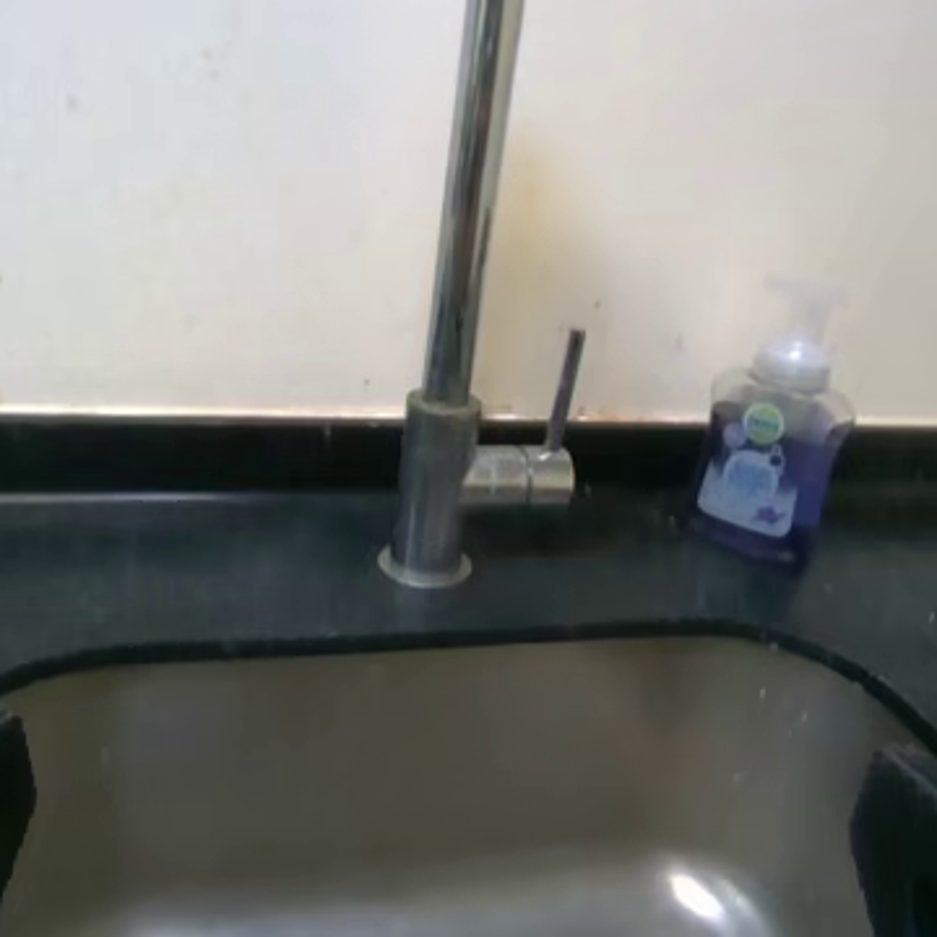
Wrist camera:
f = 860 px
Q1. Sideways move to line up with the soap dispenser at (776, 454), please. Measure in centimetres. Return JSON. Use signs: + is right.
A1. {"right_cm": 18.3}

Q2. How much more must the gripper move forward for its fingers to be level with the tall faucet at (459, 290), in centimetres? Return JSON.
A2. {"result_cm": 31.5}

Q3. If the gripper moves 73 centimetres in the direction it points, is it still short of the soap dispenser at (776, 454), or not? Return JSON.
A3. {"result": false}

